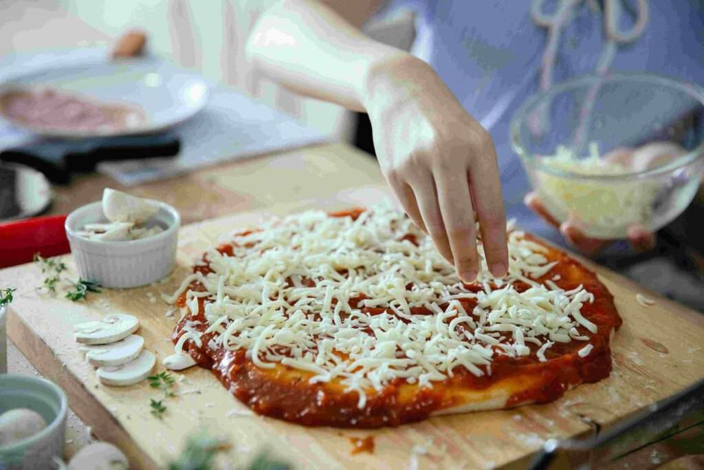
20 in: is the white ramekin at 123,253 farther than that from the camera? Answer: Yep.
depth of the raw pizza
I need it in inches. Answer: 32.8
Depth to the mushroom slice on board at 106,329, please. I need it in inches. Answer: 32.9
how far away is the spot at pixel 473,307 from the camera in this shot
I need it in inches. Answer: 34.2
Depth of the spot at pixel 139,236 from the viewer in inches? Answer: 35.7
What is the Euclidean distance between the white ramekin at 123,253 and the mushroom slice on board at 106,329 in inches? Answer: 2.8
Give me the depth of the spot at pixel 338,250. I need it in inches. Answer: 36.4
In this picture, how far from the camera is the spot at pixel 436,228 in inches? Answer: 32.5
